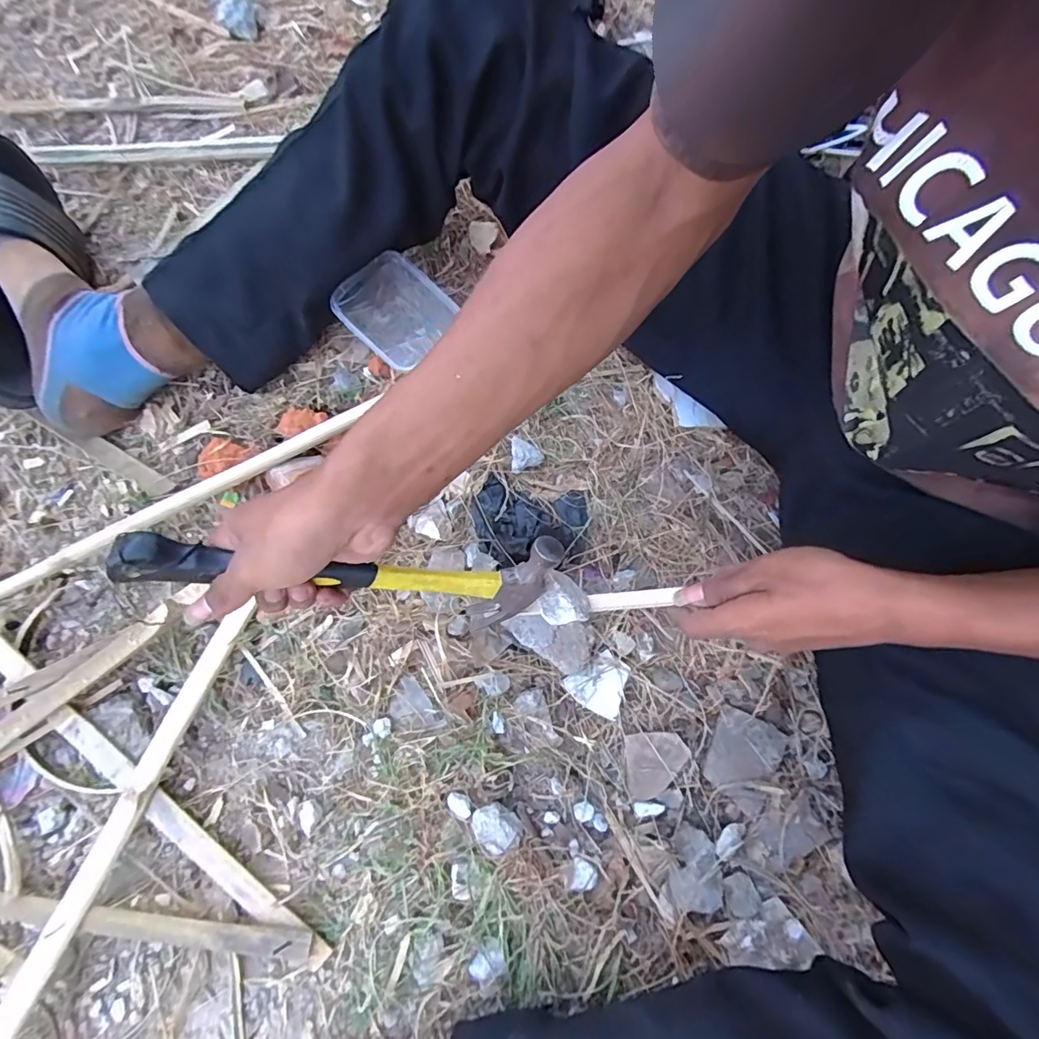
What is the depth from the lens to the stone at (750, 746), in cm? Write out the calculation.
Edges: (741, 710), (716, 787)
Real size across the line of sight: about 6.8 cm
Size in the image = sqrt((741 - 716)^2 + (787 - 710)^2) = 81 px
Focal length: about 500 px
Distance = focal length * real size / size in the image = 500 * 6.8 / 81 = 42.0 cm
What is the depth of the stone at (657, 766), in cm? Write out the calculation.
Edges: (655, 732), (655, 798)
Real size across the line of sight: about 5.5 cm
Size in the image = 798 - 732 = 66 px
Distance = focal length * real size / size in the image = 500 * 5.5 / 66 = 41.7 cm
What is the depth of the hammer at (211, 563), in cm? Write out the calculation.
Edges: (109, 577), (544, 583)
Real size across the line of sight: about 29.6 cm
Size in the image = sqrt((544 - 109)^2 + (583 - 577)^2) = 435 px
Distance = focal length * real size / size in the image = 500 * 29.6 / 435 = 34.0 cm
